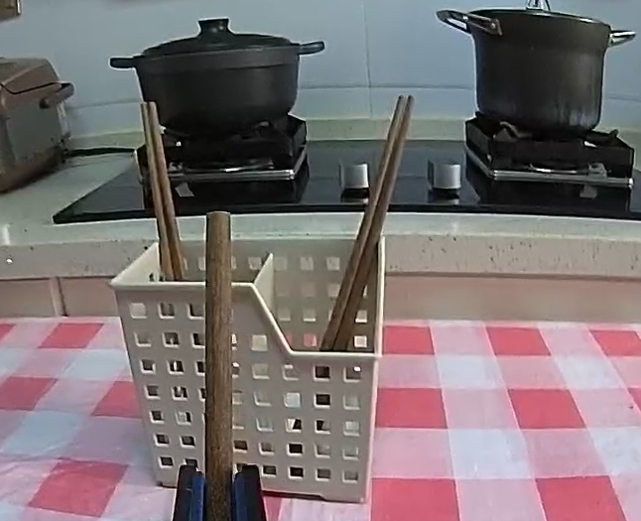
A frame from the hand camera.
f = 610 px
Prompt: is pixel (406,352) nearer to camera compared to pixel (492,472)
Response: No

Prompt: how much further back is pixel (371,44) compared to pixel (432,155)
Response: 173 mm

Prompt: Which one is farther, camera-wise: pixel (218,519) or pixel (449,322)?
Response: Pixel (449,322)

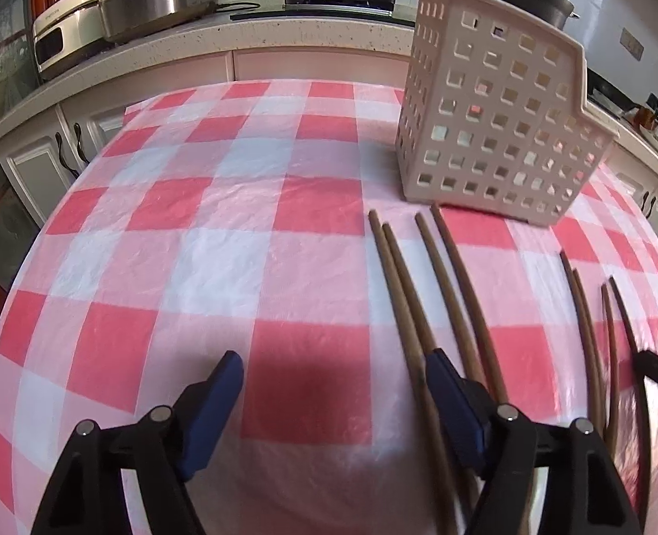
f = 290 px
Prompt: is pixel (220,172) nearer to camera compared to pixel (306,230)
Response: No

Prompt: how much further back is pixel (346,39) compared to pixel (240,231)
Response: 117 mm

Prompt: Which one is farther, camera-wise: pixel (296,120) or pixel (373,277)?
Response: Pixel (296,120)

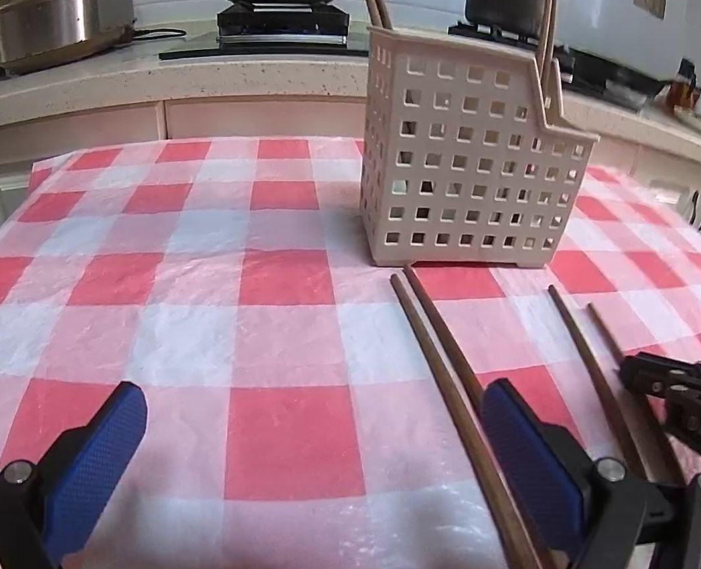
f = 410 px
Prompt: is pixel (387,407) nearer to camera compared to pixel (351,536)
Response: No

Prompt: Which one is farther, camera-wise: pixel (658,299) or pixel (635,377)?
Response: Pixel (658,299)

